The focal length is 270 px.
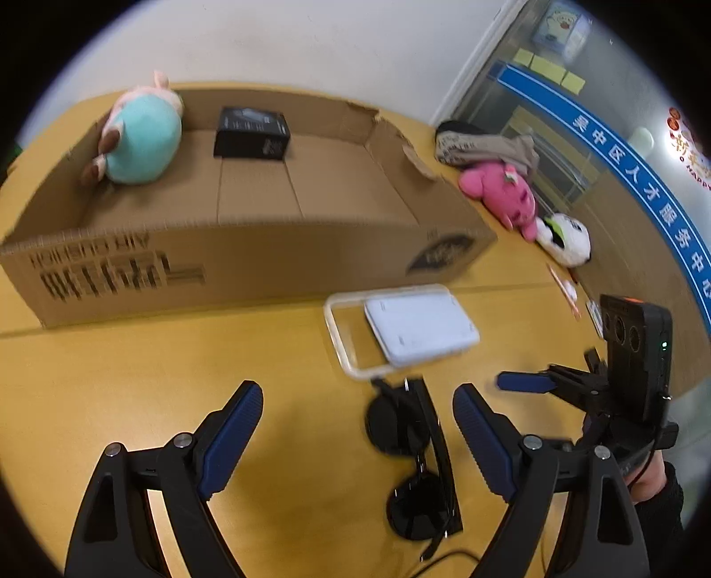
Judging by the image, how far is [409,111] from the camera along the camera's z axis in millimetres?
812

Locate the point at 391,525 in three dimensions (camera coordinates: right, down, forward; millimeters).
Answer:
(24, 155, 148)

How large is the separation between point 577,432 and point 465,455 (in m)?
0.25

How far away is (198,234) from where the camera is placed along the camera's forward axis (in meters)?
0.13

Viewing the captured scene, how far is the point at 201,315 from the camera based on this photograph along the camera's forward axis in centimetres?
18.5

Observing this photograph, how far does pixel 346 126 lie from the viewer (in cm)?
41.2

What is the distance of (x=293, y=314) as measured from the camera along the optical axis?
21.8 centimetres

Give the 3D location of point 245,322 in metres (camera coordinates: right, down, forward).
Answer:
(-0.086, 0.011, 0.197)

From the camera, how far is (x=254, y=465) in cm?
14.5

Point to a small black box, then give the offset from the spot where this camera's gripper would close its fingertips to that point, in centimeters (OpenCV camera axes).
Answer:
[251, 134], offset (-13.2, -25.2, 14.2)

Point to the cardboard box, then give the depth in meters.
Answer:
[249, 262], 0.165 meters

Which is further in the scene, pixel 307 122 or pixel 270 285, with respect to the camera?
pixel 307 122

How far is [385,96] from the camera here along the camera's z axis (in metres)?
0.74

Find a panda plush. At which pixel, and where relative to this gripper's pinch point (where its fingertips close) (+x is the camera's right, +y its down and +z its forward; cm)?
(565, 238), offset (51.9, -20.7, 39.0)

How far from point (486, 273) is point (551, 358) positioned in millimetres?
169

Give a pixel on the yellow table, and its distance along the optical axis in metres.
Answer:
(133, 369), 0.140 metres

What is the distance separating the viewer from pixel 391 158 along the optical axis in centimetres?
39.0

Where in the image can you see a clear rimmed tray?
(349, 344)

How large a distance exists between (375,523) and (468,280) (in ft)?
0.99

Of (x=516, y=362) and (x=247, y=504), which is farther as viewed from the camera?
(x=516, y=362)

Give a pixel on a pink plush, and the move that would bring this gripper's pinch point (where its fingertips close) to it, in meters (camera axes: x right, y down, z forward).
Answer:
[502,200], offset (0.306, -0.259, 0.352)

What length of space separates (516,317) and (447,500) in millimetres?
283

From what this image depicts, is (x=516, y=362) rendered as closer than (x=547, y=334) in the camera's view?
Yes
